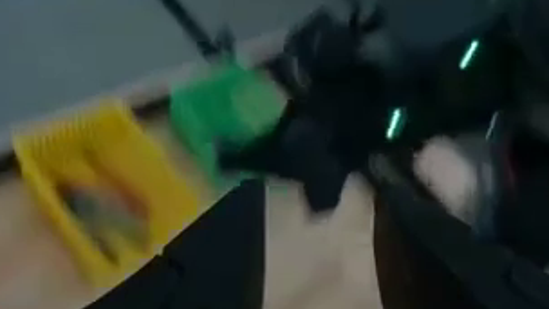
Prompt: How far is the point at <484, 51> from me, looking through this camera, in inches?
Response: It's 12.5 inches away.

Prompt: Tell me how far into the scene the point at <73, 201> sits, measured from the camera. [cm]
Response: 54.8 centimetres or so.

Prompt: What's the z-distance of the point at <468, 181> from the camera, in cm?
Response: The point at <468, 181> sits about 82.6 centimetres away.

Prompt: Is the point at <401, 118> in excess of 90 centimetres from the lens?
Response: No

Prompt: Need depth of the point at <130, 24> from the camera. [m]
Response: Around 1.929 metres.

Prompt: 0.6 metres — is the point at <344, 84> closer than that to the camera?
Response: Yes

